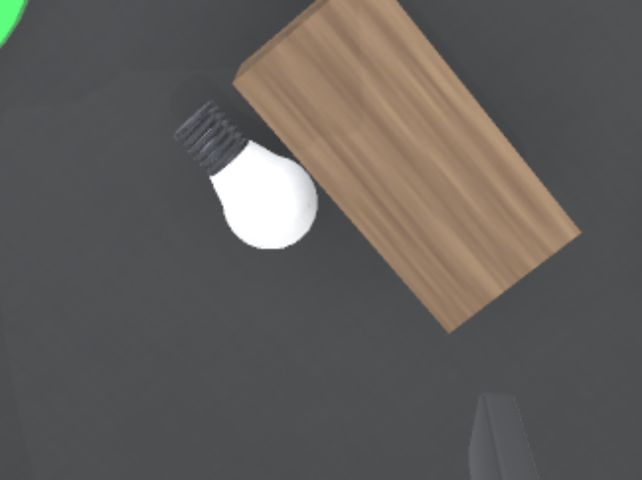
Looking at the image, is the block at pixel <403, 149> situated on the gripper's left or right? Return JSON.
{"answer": "right"}
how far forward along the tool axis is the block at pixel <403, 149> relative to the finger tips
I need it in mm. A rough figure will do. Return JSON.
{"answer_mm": 89}
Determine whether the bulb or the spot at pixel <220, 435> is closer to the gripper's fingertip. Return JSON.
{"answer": "bulb"}
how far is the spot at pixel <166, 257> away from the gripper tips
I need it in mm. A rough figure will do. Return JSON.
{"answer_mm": 129}
